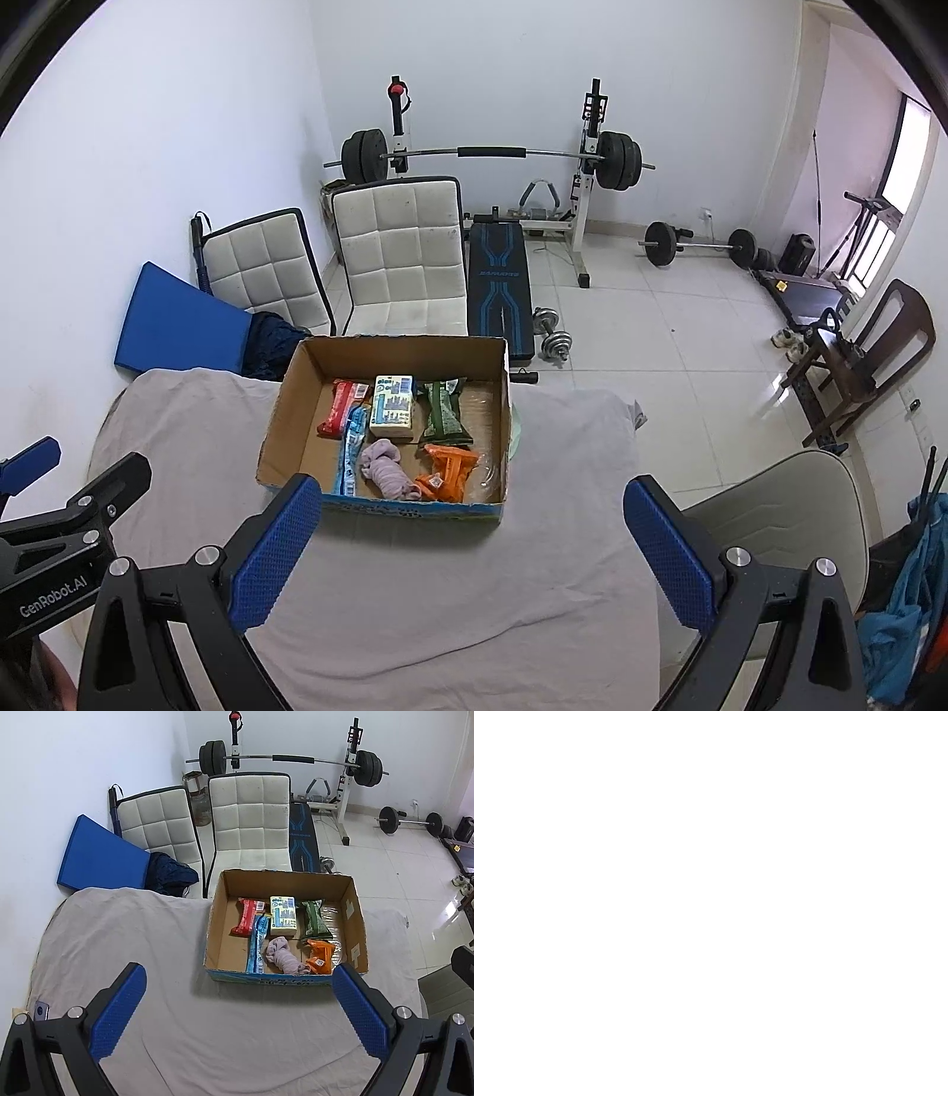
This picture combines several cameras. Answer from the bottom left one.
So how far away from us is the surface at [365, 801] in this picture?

~1896 millimetres

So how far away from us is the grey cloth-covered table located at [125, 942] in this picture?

~547 millimetres

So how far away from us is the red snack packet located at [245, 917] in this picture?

~535 millimetres

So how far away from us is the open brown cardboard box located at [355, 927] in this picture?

~445 millimetres

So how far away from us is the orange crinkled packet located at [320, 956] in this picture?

~459 millimetres

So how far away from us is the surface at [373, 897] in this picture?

~1423 millimetres

